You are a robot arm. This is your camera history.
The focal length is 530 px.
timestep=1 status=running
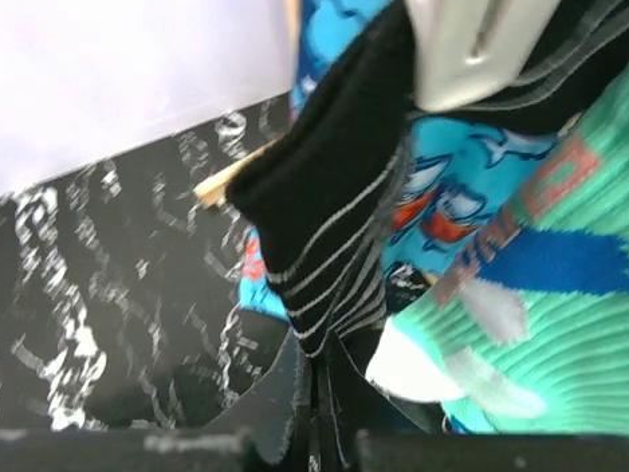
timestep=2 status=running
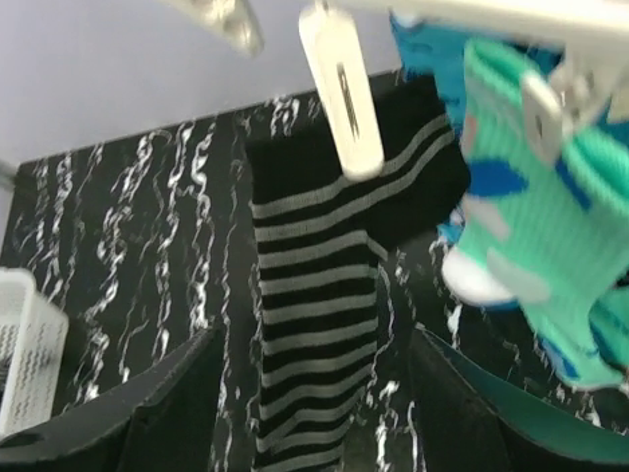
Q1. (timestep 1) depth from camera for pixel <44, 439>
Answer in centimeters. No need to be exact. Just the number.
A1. 3

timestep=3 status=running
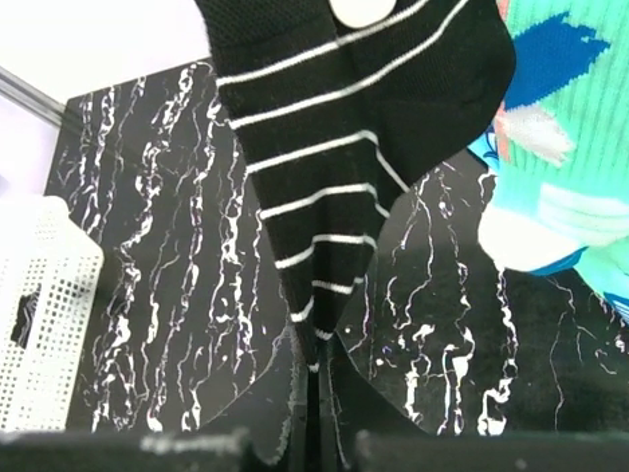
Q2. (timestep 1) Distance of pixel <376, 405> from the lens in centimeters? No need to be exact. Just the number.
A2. 9

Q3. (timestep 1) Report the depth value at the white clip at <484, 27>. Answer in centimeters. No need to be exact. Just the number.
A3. 8

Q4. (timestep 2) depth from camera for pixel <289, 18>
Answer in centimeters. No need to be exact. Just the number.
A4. 63

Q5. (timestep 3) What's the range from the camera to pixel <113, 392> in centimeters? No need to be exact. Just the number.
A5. 66

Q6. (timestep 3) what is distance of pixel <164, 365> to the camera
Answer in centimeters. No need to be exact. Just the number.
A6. 64

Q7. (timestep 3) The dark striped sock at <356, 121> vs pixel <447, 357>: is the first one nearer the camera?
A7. Yes.

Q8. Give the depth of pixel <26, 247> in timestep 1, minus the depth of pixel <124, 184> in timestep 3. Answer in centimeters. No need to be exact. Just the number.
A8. -27

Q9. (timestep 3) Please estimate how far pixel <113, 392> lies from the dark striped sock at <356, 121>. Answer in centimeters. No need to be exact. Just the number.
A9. 65

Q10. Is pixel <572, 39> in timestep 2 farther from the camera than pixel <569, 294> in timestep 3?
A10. No.

